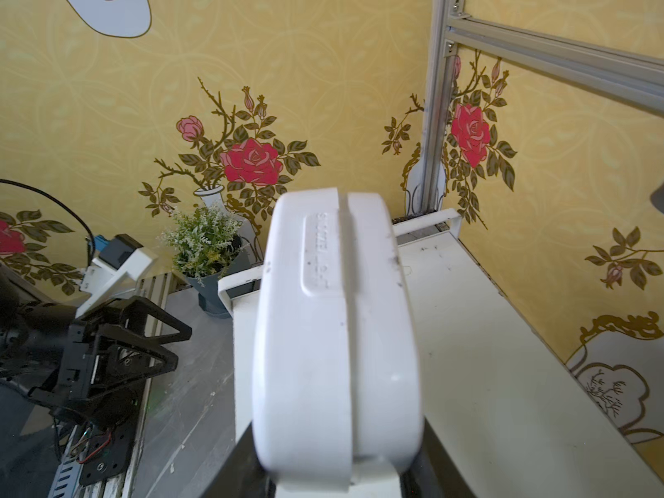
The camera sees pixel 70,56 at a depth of 44 centimeters.
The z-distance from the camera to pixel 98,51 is 45 centimeters.
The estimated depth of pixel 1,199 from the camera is 53 centimeters.
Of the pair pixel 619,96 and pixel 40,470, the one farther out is pixel 40,470.
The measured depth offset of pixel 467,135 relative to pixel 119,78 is 12 centimeters.
